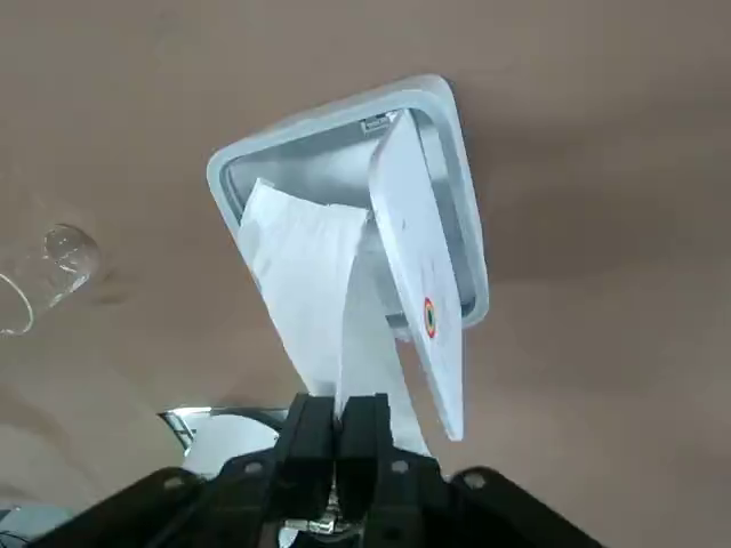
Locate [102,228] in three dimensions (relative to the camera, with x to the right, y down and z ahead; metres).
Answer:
(-0.278, -0.052, 0.457)

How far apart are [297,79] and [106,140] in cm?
19.8

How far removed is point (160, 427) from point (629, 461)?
0.599 meters

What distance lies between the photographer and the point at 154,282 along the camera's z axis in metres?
0.481

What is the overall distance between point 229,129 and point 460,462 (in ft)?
1.469

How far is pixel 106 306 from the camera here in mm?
516

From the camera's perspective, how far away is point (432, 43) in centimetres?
31.1

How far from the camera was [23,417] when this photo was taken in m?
0.683

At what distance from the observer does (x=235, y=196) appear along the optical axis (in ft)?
0.912

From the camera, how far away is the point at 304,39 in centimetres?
32.6

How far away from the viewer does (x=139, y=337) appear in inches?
20.94

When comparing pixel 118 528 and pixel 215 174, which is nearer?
pixel 118 528

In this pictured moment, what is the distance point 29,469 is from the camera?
77.0 centimetres

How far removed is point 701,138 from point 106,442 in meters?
0.813

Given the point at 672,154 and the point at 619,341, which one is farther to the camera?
the point at 619,341

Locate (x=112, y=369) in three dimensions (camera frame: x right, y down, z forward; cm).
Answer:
(-33.6, 11.9, 57.5)

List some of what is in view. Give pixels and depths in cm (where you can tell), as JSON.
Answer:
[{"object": "pale grey bin", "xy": [331, 111], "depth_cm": 24.5}, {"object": "white tissue", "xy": [303, 285]}]

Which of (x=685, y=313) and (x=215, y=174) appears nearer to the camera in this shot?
(x=215, y=174)
